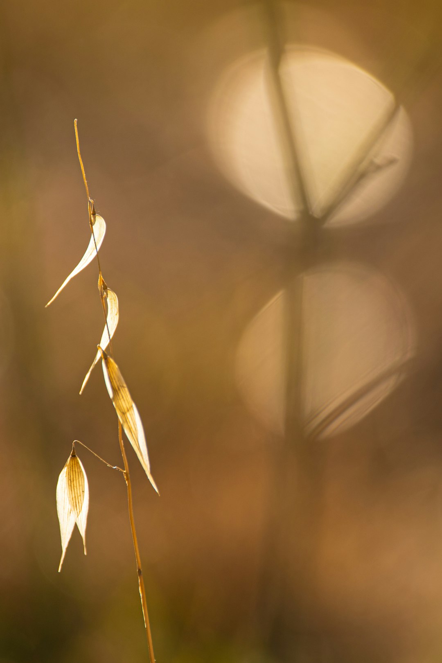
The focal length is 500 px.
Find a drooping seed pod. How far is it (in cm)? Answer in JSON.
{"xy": [126, 411], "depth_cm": 7.3}
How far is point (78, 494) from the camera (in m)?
0.08
